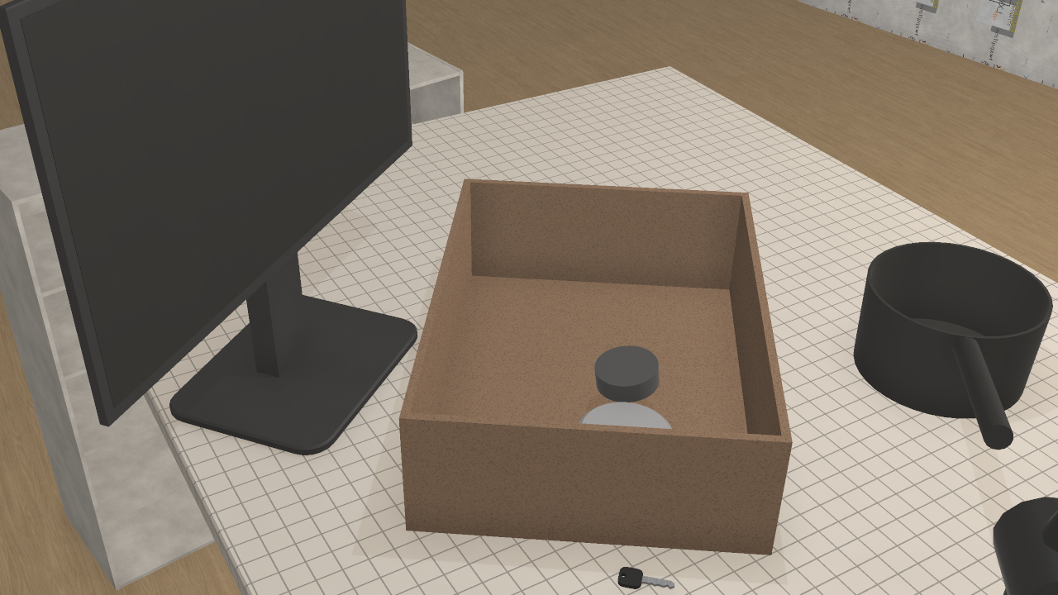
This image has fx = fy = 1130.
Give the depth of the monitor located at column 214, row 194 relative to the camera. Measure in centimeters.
90.6
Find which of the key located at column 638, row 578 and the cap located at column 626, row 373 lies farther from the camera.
cap
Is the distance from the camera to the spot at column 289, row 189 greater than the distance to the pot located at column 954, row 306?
No
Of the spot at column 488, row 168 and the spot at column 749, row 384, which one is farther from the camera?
spot at column 488, row 168
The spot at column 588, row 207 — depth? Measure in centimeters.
120.3
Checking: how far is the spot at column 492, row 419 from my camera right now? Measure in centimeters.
87.2
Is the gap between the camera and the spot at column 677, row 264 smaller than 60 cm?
No
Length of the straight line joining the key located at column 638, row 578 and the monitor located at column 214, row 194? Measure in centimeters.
45.5
